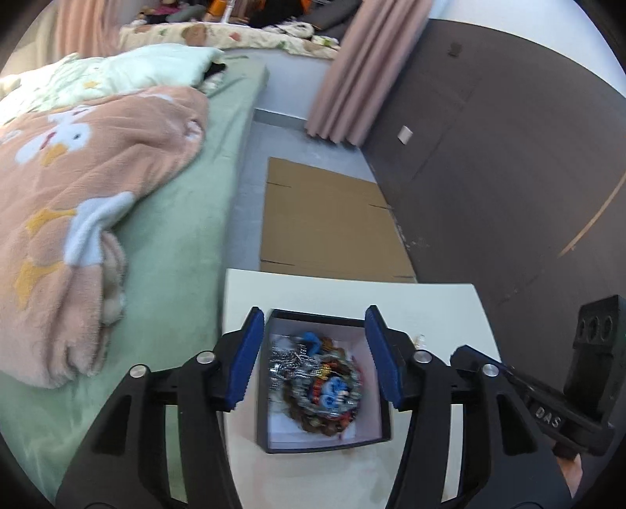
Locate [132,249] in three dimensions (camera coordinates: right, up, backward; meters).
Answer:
(-0.215, 0.002, -0.229)

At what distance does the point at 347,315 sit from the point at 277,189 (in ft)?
3.031

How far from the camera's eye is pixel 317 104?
4.315ft

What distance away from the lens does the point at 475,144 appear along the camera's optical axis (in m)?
0.746

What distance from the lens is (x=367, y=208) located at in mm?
1253

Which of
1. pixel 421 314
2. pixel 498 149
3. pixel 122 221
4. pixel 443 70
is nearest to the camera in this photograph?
pixel 122 221

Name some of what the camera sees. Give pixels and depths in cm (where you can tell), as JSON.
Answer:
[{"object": "dark wall panel", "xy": [508, 156], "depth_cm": 60.1}, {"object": "silver chain", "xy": [289, 360]}, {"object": "peach blanket", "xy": [78, 195]}, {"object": "black box", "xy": [270, 391]}, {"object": "white table", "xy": [430, 305], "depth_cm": 33.8}]

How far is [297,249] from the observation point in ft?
3.019

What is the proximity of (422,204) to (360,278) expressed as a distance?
49.2cm

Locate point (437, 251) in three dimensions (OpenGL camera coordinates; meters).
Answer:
(0.539, 0.000, -0.941)

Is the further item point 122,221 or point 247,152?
point 247,152

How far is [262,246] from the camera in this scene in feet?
2.870

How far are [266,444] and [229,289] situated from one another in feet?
0.544

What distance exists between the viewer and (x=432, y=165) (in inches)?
39.43

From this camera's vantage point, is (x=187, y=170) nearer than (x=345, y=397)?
No

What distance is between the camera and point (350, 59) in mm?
1067

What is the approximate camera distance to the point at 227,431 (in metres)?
0.159

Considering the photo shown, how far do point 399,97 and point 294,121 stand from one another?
0.745 metres
